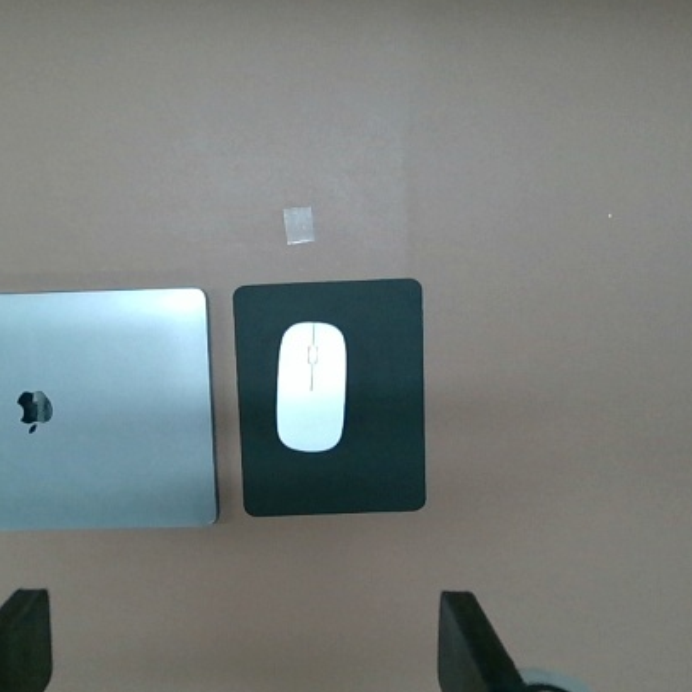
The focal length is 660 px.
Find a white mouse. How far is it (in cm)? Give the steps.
Position in the image: (310, 408)
Edges: (307, 451), (315, 324)
Apparent span = √((315 - 307)² + (451 - 324)²) = 127 px
Physical span ≈ 11.3 cm
Distance from the camera = focal length · physical span / apparent span = 660 · 11.3 / 127 = 58.7 cm
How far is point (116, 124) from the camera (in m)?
0.555
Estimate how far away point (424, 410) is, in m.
0.581
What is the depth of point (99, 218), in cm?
56.5
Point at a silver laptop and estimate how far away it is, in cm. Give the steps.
Position in the image: (31, 410)
Edges: (34, 295), (41, 528)
Apparent span = √((41 - 34)² + (528 - 295)²) = 233 px
Physical span ≈ 20.8 cm
Distance from the camera = focal length · physical span / apparent span = 660 · 20.8 / 233 = 58.9 cm
